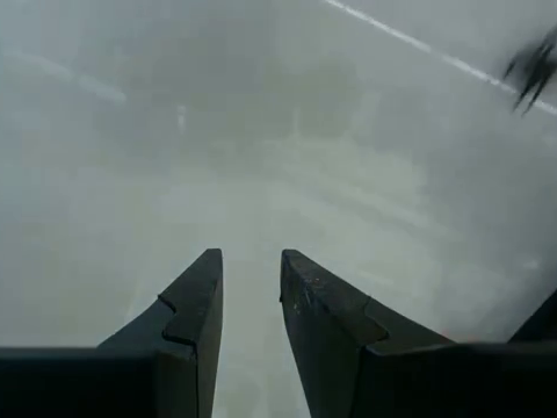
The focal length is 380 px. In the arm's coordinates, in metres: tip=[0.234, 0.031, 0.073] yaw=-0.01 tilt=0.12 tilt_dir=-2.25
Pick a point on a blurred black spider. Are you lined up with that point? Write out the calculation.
Blurred black spider: at (536, 60)
Spot straight below the gripper: (260, 173)
Offset right in the picture ≈ 0.115 m
Offset up in the picture ≈ 0.051 m
Picture right, in the arm's axes = (cos(yaw), sin(yaw)) = (cos(-0.01), sin(-0.01)) = (1.000, -0.010)
Picture up, in the arm's axes = (-sin(yaw), cos(yaw)) = (0.010, 1.000)
Move = offset right × picture right + offset up × picture up = 0.115 × (1.000, -0.010) + 0.051 × (0.010, 1.000) = (0.116, 0.050) m
Goal = tip + move = (0.234, 0.031) + (0.116, 0.050) = (0.350, 0.081) m
Distance to move = √(0.116² + 0.050²) = 0.126 m
Lined up (within 0.02 m)? 0.126 ≥ 0.02, so no
